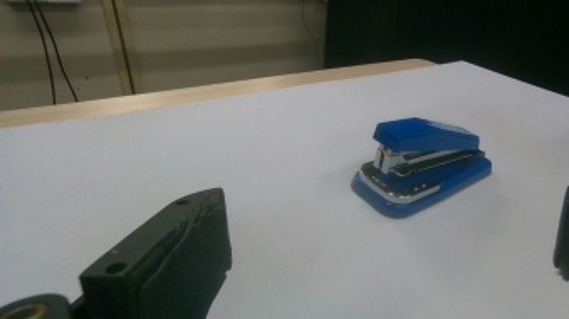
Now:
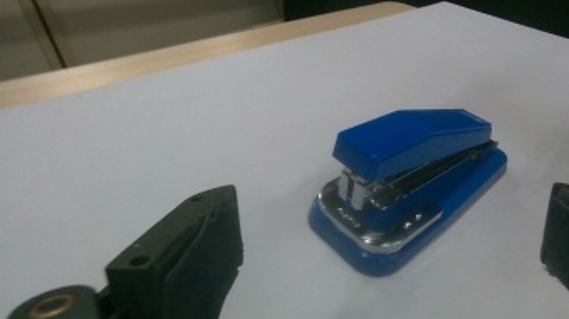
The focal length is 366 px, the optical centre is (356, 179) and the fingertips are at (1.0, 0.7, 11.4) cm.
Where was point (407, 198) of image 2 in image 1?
[417, 173]
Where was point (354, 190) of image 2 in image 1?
[384, 161]
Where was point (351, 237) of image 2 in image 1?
[379, 193]
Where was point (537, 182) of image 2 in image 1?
[515, 183]
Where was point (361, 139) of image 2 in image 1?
[390, 128]
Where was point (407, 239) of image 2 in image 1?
[415, 196]
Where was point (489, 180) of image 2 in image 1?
[476, 175]
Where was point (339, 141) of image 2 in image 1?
[377, 129]
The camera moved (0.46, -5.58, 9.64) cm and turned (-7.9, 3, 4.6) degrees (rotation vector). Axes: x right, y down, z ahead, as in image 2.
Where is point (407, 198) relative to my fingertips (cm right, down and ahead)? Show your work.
Match in image 1: (417, 173)
Lens distortion: small
Without the rotation = (417, 173) rotated by (7.9, -3, -4.6) degrees = (395, 118)
Disparity in y = 118 - 198 = -80 px
Pixels from centre = 118 - 179 = -61 px
Depth = (focal length * move down - pixels from centre * move ahead) / disparity = (366 * (-5.58) - (-61) * 9.64) / (-80) = (-2042.28 - (-588.04)) / (-80) = -1454.24 / (-80) = 18.2 cm
Right of the camera = (x - centre x) * depth / focal length = (407 - 356) * 18.2 / 366 = 2.5 cm
Down from the camera = (y - centre y) * depth / focal length = (198 - 179) * 18.2 / 366 = 0.9 cm
Offset = (right, down, depth) - fingertips = (2.5, 0.9, 18.2) - (1.0, 0.7, 11.4) = (1.5, 0.2, 6.8) cm
Between the fingers? no
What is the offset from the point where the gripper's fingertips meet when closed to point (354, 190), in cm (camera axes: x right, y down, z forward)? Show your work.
Match in image 1: (384, 161)
Lens distortion: small
Without the rotation = (384, 161) rotated by (7.9, -3, -4.6) degrees = (361, 108)
Disparity in y = 108 - 190 = -82 px
Pixels from centre = 108 - 179 = -71 px
Depth = (focal length * move down - pixels from centre * move ahead) / disparity = (366 * (-5.58) - (-71) * 9.64) / (-82) = (-2042.28 - (-684.44)) / (-82) = -1357.84 / (-82) = 16.6 cm
Right of the camera = (x - centre x) * depth / focal length = (354 - 356) * 16.6 / 366 = -0.1 cm
Down from the camera = (y - centre y) * depth / focal length = (190 - 179) * 16.6 / 366 = 0.5 cm
Offset = (right, down, depth) - fingertips = (-0.1, 0.5, 16.6) - (1.0, 0.7, 11.4) = (-1.1, -0.2, 5.2) cm
Between the fingers? no
